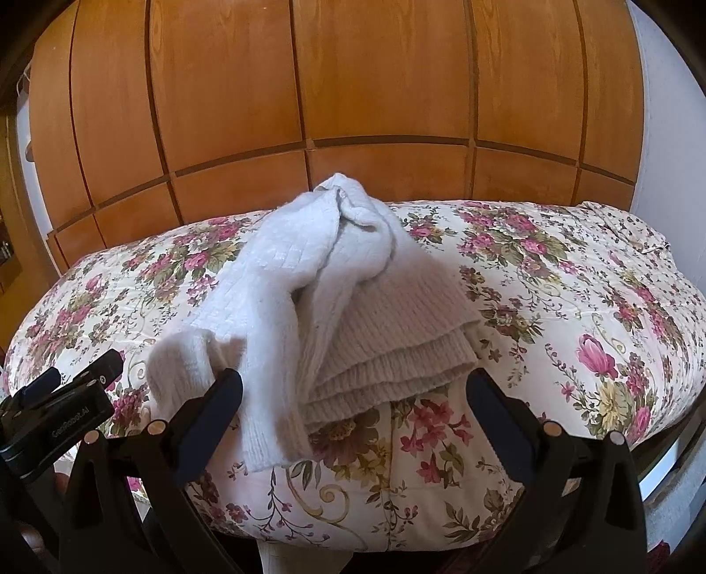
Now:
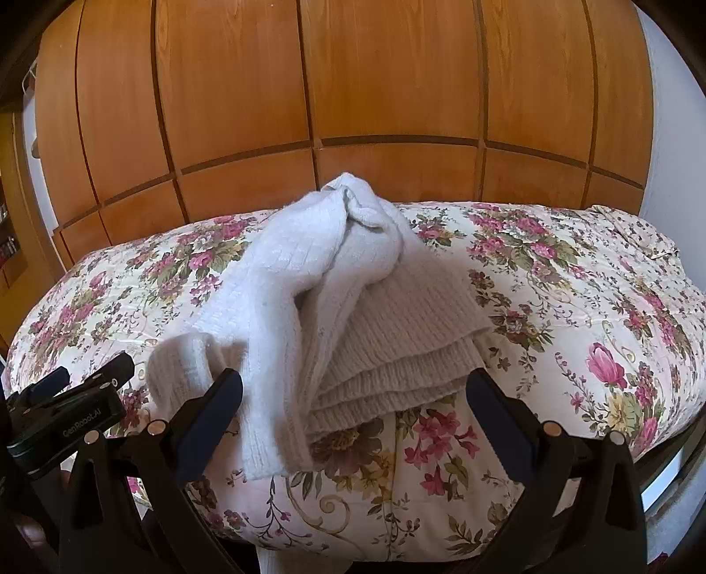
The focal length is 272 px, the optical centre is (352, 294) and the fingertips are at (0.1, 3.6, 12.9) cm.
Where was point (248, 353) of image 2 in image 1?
[246, 348]
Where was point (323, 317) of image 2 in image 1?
[319, 313]
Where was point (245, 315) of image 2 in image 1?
[242, 312]
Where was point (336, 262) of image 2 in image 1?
[330, 259]
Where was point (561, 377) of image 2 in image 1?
[552, 367]
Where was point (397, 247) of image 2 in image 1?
[389, 244]
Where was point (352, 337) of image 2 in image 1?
[346, 331]
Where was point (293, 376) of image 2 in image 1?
[291, 369]
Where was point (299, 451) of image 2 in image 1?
[299, 441]
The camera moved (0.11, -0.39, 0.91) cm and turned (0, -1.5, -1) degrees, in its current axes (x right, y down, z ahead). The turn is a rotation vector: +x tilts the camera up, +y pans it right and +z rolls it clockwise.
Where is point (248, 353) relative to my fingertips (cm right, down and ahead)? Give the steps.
Same point in image 1: (246, 348)
Lens distortion: small
Without the rotation = (246, 348) rotated by (0, 1.5, 1) degrees = (253, 346)
Disparity in y = 346 - 353 = -7 px, too small to triangulate
Estimated depth ≈ 24.1 cm
Right of the camera ≈ -9.9 cm
Down from the camera ≈ 5.6 cm
From the fingertips = (right, down, depth) - fingertips = (-9.9, 5.6, 24.1) - (0.1, 3.6, 12.9) = (-10.0, 2.0, 11.2) cm
Between the fingers? no
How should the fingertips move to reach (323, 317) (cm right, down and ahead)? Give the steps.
Same point in image 1: (319, 313)
Lens distortion: small
Without the rotation = (319, 313) rotated by (0, 1.5, 1) degrees = (326, 312)
Disparity in y = 312 - 317 = -5 px, too small to triangulate
Estimated depth ≈ 23.3 cm
Right of the camera = (x - centre x) * depth / focal length = (323 - 352) * 23.3 / 272 = -2.5 cm
Down from the camera = (y - centre y) * depth / focal length = (317 - 294) * 23.3 / 272 = 2.0 cm
From the fingertips = (right, down, depth) - fingertips = (-2.5, 2.0, 23.3) - (0.1, 3.6, 12.9) = (-2.6, -1.6, 10.4) cm
Between the fingers? no
